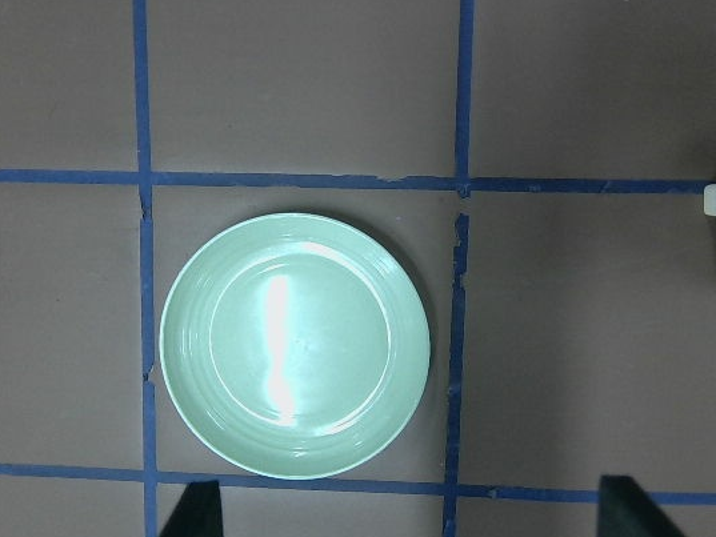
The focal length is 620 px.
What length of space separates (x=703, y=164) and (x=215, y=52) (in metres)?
0.370

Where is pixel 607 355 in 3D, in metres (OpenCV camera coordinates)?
(0.191, 0.067, 0.473)

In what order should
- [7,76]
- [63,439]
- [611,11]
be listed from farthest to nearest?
1. [63,439]
2. [7,76]
3. [611,11]

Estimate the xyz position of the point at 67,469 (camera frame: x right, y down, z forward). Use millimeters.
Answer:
(-240, 167, 510)

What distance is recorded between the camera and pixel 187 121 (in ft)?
1.536

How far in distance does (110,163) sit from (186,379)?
177mm

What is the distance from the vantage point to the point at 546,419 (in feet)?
1.580

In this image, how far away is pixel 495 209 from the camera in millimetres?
464

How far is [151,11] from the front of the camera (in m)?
0.459

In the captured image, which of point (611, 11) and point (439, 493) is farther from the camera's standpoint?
point (439, 493)

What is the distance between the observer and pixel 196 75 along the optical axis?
464 mm

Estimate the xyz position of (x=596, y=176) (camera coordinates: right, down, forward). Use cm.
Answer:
(17.7, -6.8, 45.7)

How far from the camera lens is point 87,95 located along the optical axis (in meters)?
0.470

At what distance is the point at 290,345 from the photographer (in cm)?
48.2

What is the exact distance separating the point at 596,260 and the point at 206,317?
302 millimetres

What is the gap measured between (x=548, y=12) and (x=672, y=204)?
0.168 meters

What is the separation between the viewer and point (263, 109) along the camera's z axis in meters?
0.464

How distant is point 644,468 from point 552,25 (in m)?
0.345

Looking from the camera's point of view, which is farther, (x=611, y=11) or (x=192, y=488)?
(x=611, y=11)

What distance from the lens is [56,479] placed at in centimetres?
51.1

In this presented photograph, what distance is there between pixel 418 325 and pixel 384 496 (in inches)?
5.69

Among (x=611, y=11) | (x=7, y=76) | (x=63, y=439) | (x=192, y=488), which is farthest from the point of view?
(x=63, y=439)

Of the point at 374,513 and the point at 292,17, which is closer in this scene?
the point at 292,17
